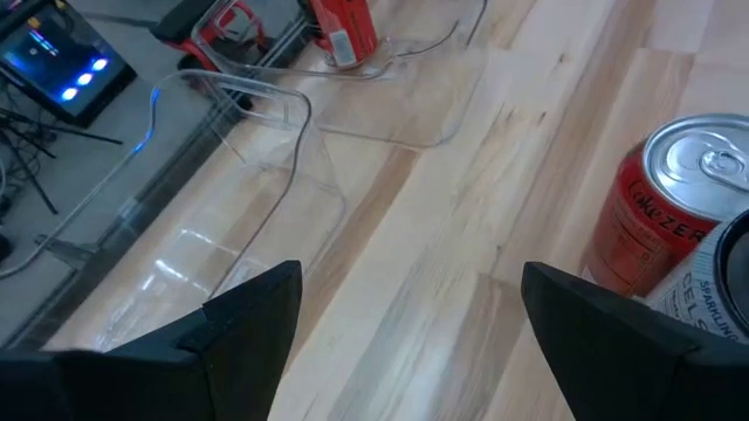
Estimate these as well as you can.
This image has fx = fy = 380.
<question>In the camera's picture, would you move the gripper up or down to point at the red can at (672, 200)?</question>
<answer>up</answer>
<question>Which gripper-frame move puts the fingers right at the silver can at (715, 297)? Measure in cm.</question>
<answer>8 right, 0 down, 1 back</answer>
<question>need to line the fingers up with the red can at (672, 200), which way, left or right?</question>
<answer>right</answer>
